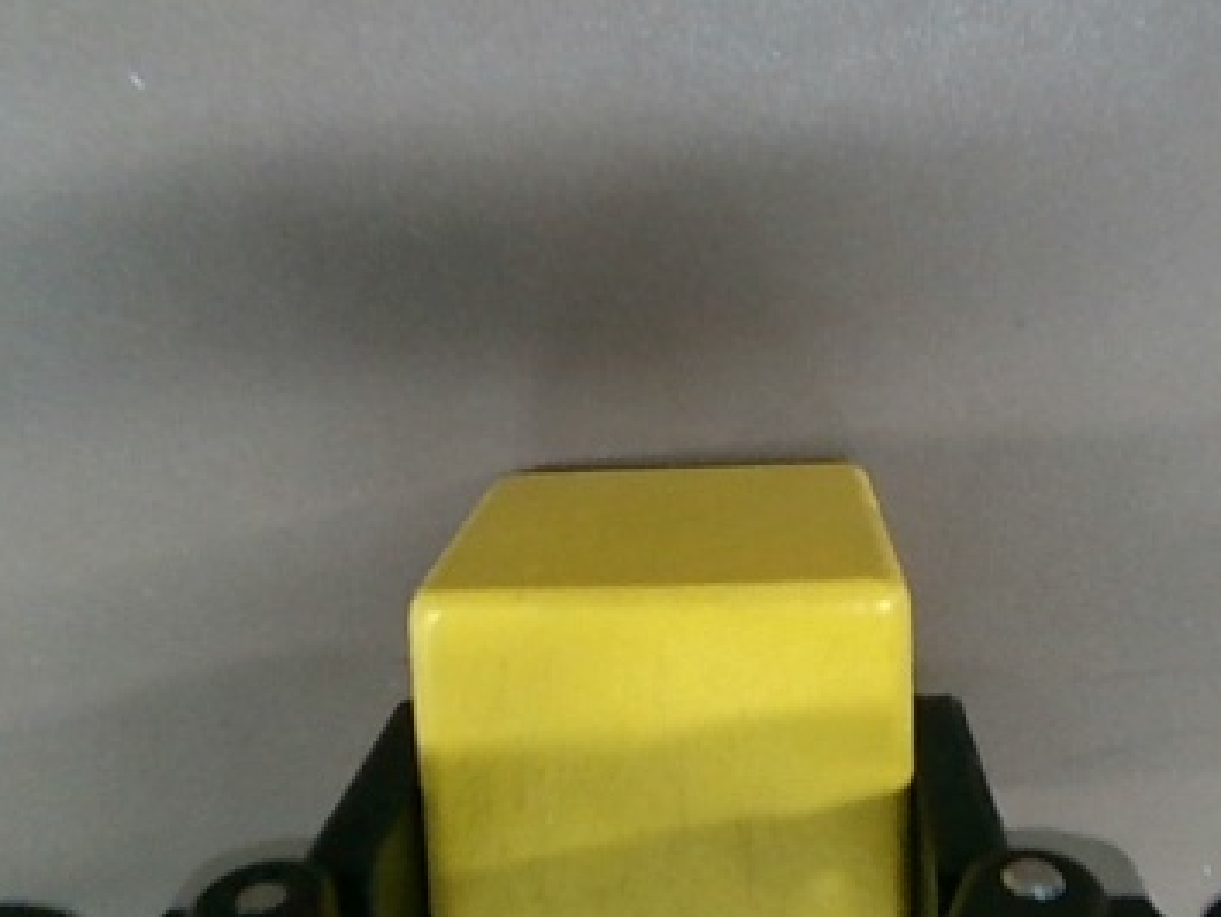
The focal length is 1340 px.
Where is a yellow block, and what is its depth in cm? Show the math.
Location: (660, 801)
Edges: (423, 768), (913, 751)
Size in pixels = sqrt((913 - 423)^2 + (768 - 751)^2) = 490 px
Real size ≈ 5.0 cm
Distance from the camera = focal length * real size / size in pixels = 1340 * 5.0 / 490 = 13.7 cm
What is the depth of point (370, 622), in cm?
18.1
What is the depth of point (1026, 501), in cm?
18.0
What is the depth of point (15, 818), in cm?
18.4
